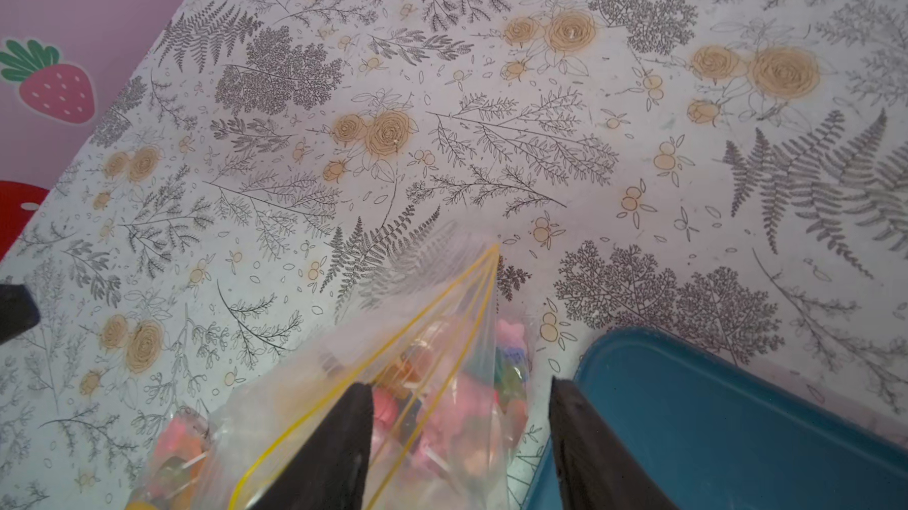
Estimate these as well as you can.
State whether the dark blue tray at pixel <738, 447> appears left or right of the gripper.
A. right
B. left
A
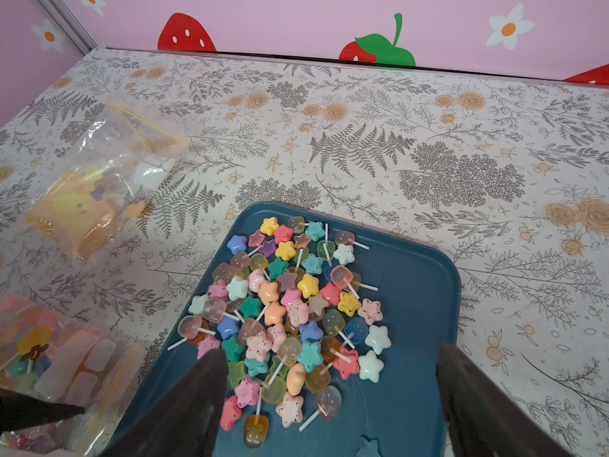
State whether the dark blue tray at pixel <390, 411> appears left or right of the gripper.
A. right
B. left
A
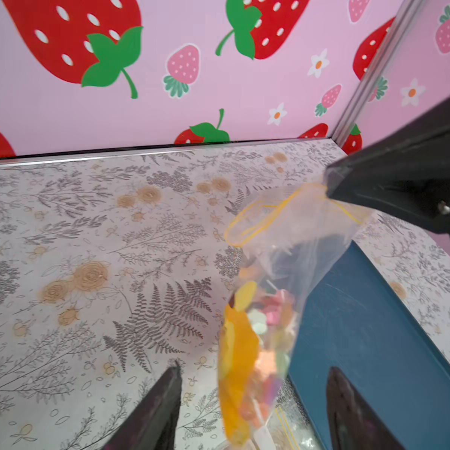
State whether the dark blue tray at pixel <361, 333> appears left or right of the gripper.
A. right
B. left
A
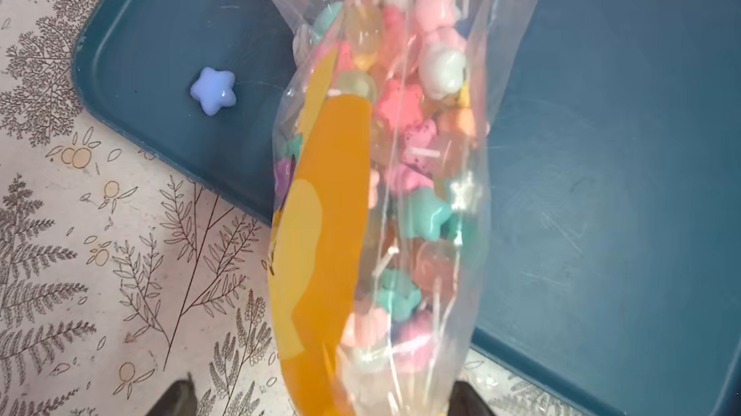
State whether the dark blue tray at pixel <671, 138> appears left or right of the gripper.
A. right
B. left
A
